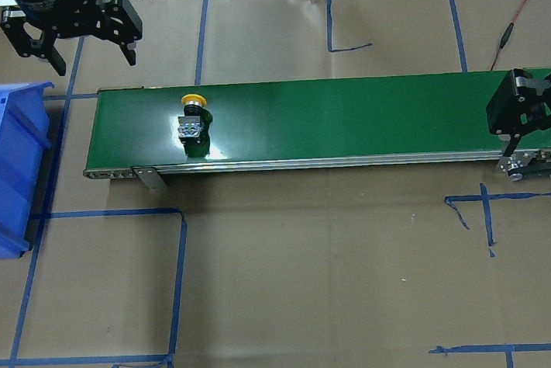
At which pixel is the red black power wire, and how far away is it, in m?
(506, 36), 1.003 m
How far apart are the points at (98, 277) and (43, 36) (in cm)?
38.5
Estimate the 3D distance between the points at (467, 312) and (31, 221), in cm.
71.3
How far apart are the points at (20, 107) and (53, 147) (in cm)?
10.3
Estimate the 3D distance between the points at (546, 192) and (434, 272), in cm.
22.8
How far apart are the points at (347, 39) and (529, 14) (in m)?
0.35
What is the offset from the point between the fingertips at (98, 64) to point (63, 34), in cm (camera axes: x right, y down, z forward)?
-1.4, -1.7, -6.6
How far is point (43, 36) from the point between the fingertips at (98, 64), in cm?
8.1
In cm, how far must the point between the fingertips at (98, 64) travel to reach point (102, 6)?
10.5
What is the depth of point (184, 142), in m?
0.86
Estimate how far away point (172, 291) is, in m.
0.84
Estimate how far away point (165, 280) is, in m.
0.85
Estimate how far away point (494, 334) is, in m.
0.79
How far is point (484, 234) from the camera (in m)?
0.85
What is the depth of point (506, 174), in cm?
88.0
